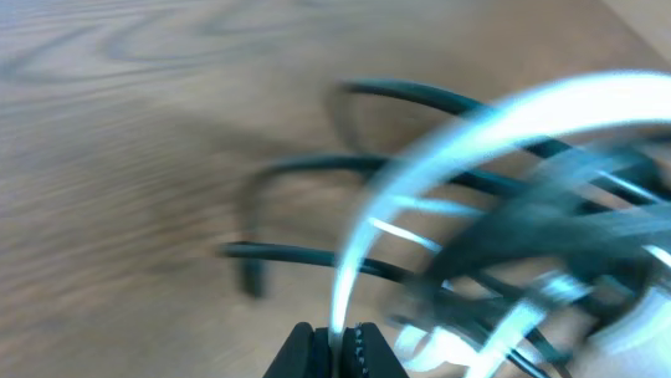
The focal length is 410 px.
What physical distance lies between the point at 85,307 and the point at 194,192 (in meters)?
0.126

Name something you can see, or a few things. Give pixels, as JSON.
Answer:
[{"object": "white cable", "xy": [583, 92]}]

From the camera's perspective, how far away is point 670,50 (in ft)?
2.259

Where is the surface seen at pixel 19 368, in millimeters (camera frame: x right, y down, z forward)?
(-221, 126, 276)

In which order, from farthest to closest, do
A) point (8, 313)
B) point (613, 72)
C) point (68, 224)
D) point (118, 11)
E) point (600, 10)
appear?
point (600, 10)
point (613, 72)
point (118, 11)
point (68, 224)
point (8, 313)

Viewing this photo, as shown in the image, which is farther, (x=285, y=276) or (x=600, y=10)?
(x=600, y=10)

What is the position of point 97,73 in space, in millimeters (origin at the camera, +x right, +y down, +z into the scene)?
(-237, -114, 404)

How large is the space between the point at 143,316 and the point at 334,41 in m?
0.377

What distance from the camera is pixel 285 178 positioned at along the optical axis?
1.314 ft

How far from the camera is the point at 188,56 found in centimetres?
44.2

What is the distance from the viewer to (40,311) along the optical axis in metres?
0.295

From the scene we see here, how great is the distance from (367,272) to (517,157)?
252mm

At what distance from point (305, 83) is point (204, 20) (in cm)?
13.9

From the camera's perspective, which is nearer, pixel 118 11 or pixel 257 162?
pixel 257 162

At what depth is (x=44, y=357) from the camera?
0.282m

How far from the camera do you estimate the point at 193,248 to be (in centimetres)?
34.5

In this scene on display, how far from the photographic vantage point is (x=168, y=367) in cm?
29.9

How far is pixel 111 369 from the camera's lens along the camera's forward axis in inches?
11.37
